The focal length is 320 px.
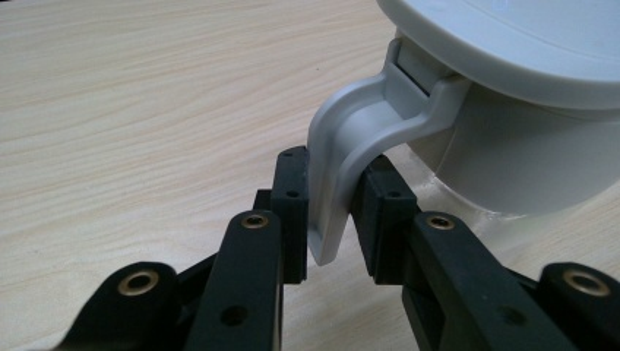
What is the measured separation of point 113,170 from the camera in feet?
0.616

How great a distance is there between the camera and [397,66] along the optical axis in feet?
0.297

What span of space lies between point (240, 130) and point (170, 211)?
6.8 centimetres

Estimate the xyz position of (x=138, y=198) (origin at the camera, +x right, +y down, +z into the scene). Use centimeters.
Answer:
(-9.6, 1.2, 17.6)

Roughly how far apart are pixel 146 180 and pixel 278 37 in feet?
0.563

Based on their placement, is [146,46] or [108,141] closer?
[108,141]

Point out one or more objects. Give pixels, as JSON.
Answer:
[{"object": "lid", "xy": [512, 37]}]

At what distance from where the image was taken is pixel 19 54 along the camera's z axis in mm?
263

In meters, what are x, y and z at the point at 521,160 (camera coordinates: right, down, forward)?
(0.056, -0.004, 0.084)

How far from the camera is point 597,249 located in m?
0.157

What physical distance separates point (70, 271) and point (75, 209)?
37 millimetres

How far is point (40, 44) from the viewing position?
273 mm

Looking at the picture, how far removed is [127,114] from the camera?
8.58 inches

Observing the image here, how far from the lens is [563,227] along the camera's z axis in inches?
6.49

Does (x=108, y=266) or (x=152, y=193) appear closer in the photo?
(x=108, y=266)

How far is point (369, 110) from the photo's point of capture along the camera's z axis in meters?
0.096

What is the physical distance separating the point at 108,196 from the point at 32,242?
3.9 centimetres
